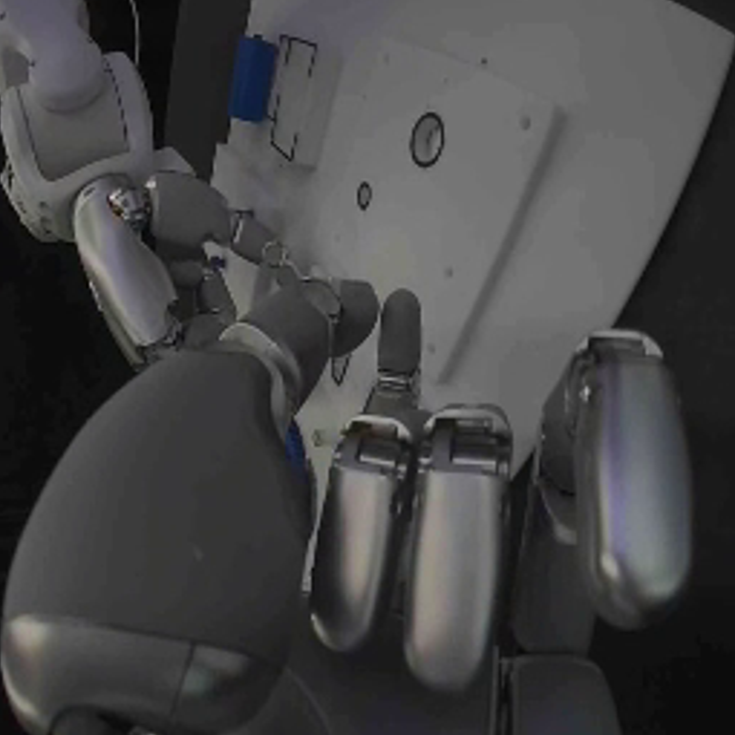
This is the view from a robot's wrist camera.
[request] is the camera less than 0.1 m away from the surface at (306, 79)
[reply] No
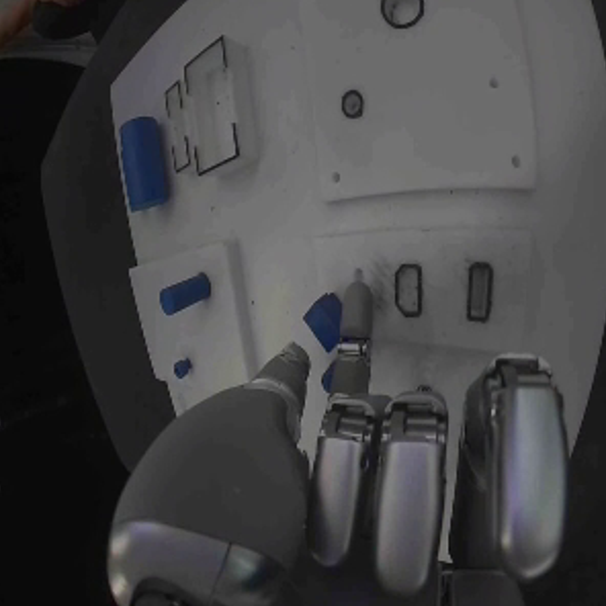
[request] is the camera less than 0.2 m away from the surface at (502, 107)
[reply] Yes
